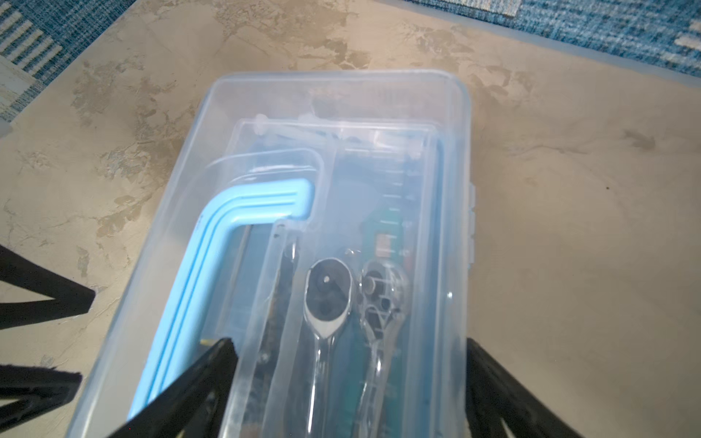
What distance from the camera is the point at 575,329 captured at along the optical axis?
0.17 m

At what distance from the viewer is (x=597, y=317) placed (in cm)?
17.5

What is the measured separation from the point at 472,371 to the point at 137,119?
44.9cm

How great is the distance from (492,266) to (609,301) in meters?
0.08

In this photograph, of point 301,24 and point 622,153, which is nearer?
point 622,153

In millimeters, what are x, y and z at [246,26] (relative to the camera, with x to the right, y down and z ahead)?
(-145, -257, 359)

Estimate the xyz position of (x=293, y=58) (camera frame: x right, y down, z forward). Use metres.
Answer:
(-0.069, -0.189, 0.318)

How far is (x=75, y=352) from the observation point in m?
0.24

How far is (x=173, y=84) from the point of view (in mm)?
347

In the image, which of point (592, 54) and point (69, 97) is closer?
point (592, 54)

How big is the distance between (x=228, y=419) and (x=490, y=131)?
306 millimetres

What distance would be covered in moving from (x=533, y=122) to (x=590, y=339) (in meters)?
0.17

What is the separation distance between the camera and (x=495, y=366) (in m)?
0.08

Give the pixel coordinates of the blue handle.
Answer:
(235, 208)

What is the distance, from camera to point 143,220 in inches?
10.94

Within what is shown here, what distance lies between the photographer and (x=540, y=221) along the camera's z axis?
0.20 metres

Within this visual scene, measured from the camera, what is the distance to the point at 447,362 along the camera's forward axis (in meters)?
0.10

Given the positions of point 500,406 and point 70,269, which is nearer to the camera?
point 500,406
